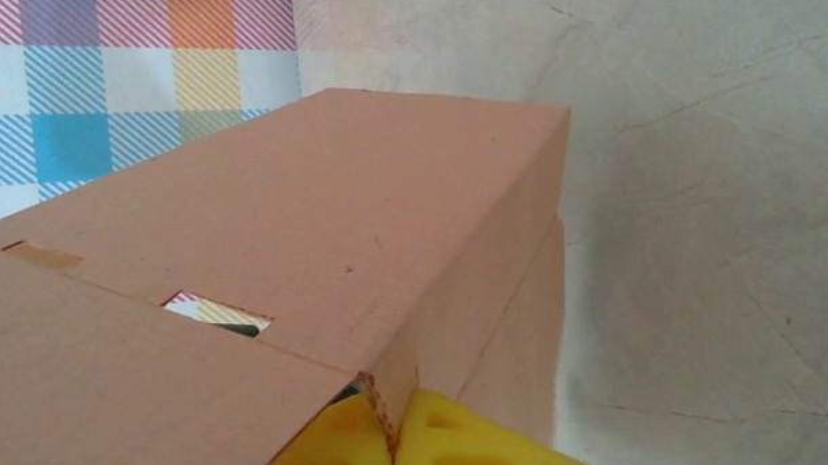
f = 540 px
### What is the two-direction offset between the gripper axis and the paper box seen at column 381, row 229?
Left 2mm; up 23mm

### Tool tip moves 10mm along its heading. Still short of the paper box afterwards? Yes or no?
Yes

